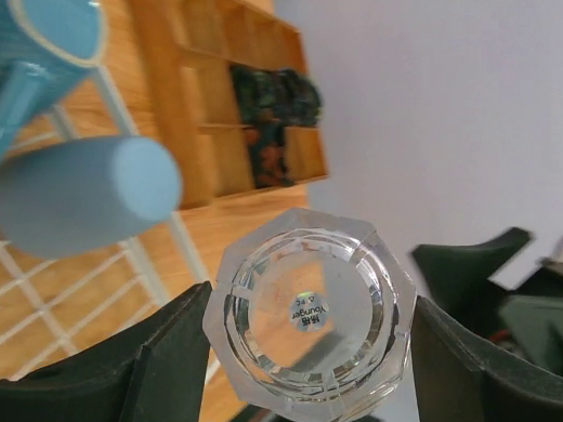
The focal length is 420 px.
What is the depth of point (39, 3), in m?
0.205
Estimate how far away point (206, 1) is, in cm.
50.9
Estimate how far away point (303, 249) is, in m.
0.132
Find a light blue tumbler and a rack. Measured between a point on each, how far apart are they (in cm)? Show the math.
Light blue tumbler: pixel (74, 197), depth: about 24.0 cm
Rack: pixel (196, 29), depth: about 52.0 cm
Difference across the image: about 24.3 cm
Depth difference = 52.0 - 24.0 = 28.0 cm
Straight-line distance = sqrt(difference across the image^2 + depth difference^2) = sqrt(24.3^2 + 28.0^2) = 37.1 cm
